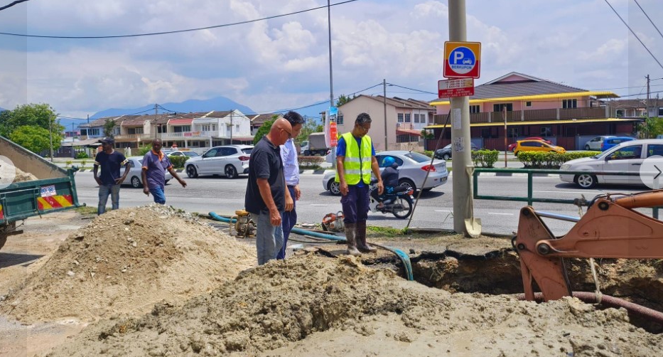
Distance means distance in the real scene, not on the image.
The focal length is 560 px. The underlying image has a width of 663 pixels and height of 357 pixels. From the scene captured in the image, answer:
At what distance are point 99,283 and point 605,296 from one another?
5083 millimetres

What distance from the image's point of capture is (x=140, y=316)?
4865mm

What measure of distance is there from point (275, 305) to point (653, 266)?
4060mm

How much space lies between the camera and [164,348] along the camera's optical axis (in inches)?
148

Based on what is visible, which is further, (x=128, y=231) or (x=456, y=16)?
(x=456, y=16)

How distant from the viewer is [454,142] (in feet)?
28.9

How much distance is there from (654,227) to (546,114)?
50.7 meters

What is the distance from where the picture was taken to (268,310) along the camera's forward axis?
4122 mm

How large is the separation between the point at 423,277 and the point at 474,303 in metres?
1.94

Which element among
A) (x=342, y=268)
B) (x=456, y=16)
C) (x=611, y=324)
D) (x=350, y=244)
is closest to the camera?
(x=611, y=324)

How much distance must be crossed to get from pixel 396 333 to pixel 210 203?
13.1m

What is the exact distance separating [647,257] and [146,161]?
8.31m

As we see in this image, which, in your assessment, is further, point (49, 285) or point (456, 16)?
point (456, 16)

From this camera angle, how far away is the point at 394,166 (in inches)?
492

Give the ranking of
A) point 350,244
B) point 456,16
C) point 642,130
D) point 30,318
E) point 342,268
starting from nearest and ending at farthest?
point 342,268
point 30,318
point 350,244
point 456,16
point 642,130

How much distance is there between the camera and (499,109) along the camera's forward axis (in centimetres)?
5463

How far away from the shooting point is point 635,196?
4.32 metres

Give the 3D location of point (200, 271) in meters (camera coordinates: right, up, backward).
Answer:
(-1.58, -1.11, -6.74)

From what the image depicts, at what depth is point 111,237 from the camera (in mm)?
6611

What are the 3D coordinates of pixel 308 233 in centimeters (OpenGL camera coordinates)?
(-38, -89, -908)

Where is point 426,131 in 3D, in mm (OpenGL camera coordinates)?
(9519, 4725, -56326)

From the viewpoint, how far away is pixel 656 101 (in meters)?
69.6

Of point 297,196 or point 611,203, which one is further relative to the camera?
point 297,196
